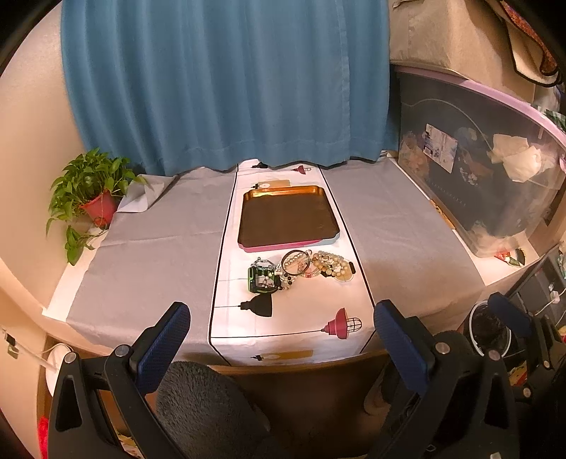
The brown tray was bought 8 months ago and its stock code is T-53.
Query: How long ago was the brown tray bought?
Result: The brown tray was bought 8 months ago.
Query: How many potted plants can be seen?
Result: There is one potted plant.
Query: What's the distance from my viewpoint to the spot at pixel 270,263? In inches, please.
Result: 19.1
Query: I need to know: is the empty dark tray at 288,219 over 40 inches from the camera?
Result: no
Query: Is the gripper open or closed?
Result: The gripper is open.
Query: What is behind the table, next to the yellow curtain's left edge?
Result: The curtain is blue, not yellow; a wall is there.
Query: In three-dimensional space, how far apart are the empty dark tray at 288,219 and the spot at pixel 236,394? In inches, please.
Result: 17.6
